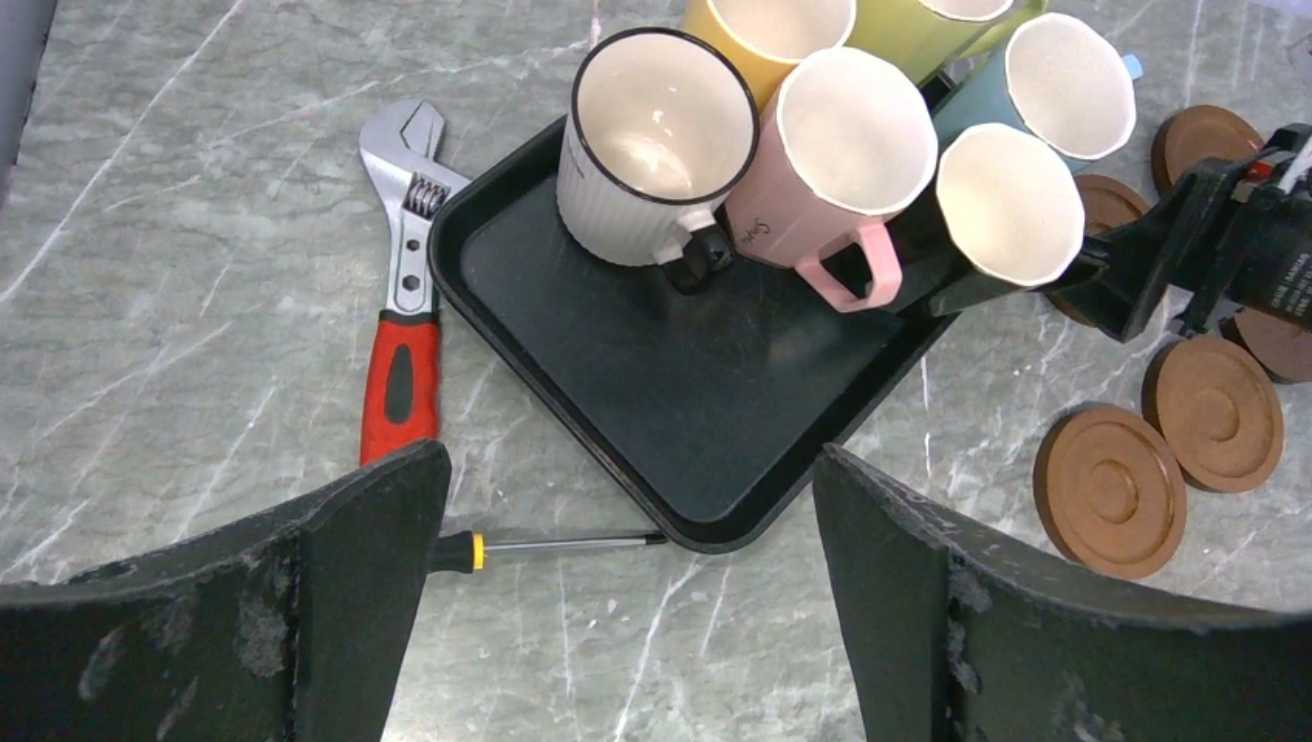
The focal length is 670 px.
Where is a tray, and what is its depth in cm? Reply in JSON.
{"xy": [703, 385], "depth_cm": 38.5}
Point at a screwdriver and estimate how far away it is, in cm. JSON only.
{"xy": [461, 552], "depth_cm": 31.8}
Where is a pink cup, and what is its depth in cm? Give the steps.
Position in the image: (840, 170)
Edges: (800, 274), (889, 63)
Size in the image = √((889 - 800)² + (274 - 63)²) = 229 px
Actual size ≈ 11.0 cm
Distance = focal length · actual size / size in the image = 670 · 11.0 / 229 = 32.2 cm
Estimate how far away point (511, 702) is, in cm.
33.4
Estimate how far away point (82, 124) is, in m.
0.338
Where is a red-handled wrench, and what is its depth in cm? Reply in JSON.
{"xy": [416, 184], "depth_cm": 35.7}
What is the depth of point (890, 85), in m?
0.317
